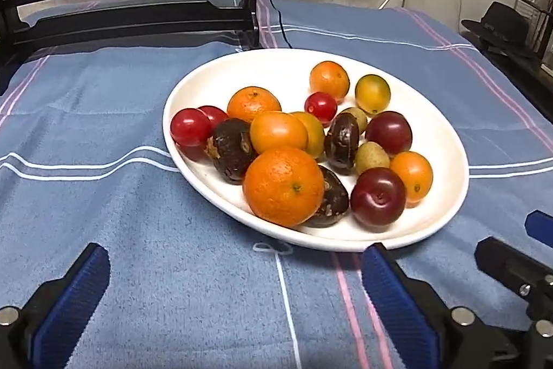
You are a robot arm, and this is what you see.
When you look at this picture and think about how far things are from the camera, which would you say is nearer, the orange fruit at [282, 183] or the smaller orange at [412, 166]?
The orange fruit
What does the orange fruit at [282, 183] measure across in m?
0.04 meters
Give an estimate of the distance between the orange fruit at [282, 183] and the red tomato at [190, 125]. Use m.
0.09 meters
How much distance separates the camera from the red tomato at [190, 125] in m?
0.23 meters
